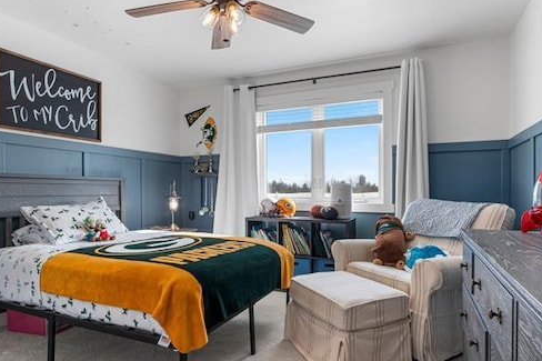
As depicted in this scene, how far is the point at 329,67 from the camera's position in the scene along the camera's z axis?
12.3 ft

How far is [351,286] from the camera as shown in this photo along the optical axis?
6.73 ft

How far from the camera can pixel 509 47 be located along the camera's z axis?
3.02m

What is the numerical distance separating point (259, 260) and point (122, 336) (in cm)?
83

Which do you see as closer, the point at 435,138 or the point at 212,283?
the point at 212,283

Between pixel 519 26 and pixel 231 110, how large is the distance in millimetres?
2847

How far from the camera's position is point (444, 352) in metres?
1.98

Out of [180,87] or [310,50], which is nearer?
[310,50]

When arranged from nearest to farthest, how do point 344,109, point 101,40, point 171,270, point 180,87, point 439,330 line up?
1. point 171,270
2. point 439,330
3. point 101,40
4. point 344,109
5. point 180,87

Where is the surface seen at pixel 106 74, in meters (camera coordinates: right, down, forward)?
(-1.68, -1.07, 3.53)

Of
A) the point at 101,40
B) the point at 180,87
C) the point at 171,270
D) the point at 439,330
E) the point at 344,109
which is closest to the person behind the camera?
the point at 171,270

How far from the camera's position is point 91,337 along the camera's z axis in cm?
240

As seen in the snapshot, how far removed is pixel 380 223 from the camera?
270 centimetres

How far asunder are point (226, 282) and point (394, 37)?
260 cm

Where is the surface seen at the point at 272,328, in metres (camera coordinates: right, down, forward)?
(0.01, 1.12, 2.55)

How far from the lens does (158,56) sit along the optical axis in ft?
11.5

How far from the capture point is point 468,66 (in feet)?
10.4

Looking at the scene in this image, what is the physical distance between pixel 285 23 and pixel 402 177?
1.85 metres

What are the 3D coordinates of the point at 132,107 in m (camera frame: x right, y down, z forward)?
(-1.55, -0.82, 3.88)

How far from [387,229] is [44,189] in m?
2.81

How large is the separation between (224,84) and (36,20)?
1.99 m

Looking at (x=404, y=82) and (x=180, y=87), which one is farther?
(x=180, y=87)

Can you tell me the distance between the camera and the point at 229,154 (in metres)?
4.06
